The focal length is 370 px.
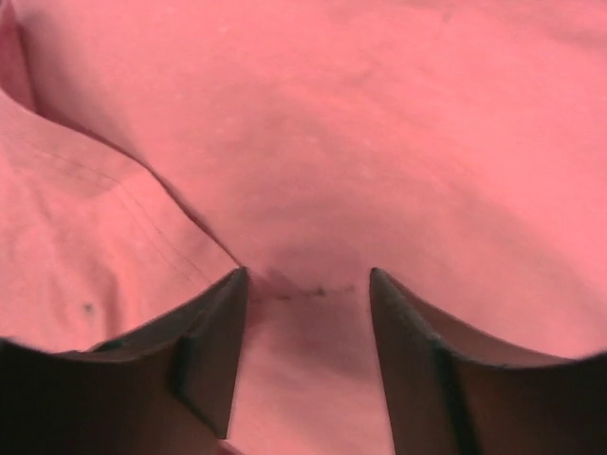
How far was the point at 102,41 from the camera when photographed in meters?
0.16

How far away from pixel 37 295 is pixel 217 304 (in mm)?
132

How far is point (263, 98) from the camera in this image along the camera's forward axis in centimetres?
15.7

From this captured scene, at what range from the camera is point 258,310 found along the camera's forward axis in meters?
0.17

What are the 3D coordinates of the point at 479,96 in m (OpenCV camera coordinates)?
(0.068, -0.056, 0.150)

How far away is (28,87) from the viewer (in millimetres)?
164

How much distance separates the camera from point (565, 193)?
0.15m

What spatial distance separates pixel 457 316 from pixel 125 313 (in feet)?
0.51

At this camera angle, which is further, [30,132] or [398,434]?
[30,132]

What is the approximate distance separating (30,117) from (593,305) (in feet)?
0.86

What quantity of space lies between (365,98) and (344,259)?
69 millimetres

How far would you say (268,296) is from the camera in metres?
0.17

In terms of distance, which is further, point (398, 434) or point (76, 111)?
point (76, 111)

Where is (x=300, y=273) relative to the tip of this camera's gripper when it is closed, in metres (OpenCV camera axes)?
(-0.003, 0.000, 0.018)

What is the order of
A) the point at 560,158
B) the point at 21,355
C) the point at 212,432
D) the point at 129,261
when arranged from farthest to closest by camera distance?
the point at 129,261
the point at 560,158
the point at 212,432
the point at 21,355

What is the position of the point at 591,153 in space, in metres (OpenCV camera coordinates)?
(0.114, -0.033, 0.150)

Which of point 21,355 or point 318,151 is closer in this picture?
point 21,355

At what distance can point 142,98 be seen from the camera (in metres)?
0.16

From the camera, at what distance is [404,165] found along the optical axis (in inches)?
6.16

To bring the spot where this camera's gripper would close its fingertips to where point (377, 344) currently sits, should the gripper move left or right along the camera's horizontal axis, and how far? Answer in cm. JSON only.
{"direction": "right", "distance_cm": 2.5}

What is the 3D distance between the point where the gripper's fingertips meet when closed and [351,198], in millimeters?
39

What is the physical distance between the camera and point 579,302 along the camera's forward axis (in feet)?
0.52

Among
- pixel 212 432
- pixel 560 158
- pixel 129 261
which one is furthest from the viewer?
pixel 129 261

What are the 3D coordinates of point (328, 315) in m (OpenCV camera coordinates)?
(0.008, 0.037, 0.169)

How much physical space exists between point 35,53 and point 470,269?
21.2 centimetres

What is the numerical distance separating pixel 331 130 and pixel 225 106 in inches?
1.83

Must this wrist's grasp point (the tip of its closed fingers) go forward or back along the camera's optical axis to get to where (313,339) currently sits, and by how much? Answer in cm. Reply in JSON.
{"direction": "forward", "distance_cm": 2.2}
